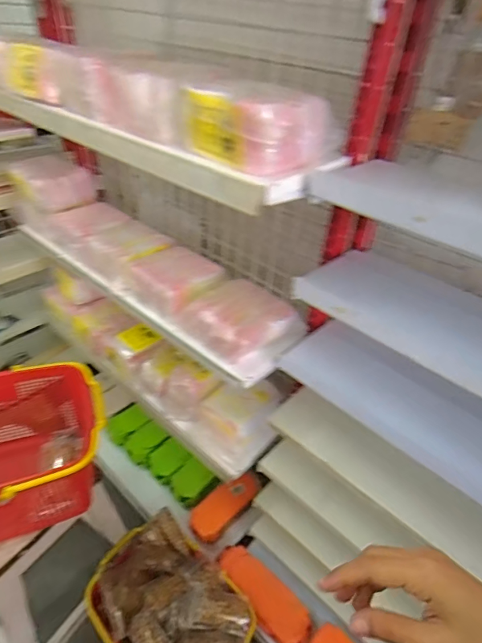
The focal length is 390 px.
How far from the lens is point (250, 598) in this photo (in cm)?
111.3

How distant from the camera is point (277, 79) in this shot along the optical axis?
0.738 m

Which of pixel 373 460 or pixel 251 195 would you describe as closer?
pixel 251 195

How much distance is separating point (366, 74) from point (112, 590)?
128.0cm

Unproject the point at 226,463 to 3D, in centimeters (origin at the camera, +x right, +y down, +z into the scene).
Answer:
(-3.7, 35.7, 98.4)

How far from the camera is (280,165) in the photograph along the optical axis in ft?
1.736

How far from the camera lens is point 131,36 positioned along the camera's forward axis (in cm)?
127.2

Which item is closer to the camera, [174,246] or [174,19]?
[174,246]

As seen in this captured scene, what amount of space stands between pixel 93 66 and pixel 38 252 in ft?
3.392

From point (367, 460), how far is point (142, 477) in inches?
39.24

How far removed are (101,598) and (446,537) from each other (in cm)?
87.9

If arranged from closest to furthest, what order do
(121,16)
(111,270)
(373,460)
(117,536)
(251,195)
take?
(251,195) → (373,460) → (111,270) → (117,536) → (121,16)

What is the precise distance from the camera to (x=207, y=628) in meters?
0.993

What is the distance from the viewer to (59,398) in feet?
3.325

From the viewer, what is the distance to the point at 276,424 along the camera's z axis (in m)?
0.869

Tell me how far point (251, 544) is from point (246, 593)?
0.501ft

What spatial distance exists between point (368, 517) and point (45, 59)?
1121mm

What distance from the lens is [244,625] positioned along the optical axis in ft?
3.372

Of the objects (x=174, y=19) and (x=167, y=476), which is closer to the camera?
(x=174, y=19)

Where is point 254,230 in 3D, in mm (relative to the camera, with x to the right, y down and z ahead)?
(32, -210, 899)

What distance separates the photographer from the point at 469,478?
0.588 m

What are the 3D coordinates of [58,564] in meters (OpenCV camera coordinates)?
(-0.595, 0.793, 1.280)

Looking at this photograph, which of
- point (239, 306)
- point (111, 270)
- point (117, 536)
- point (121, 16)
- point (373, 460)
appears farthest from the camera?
point (121, 16)
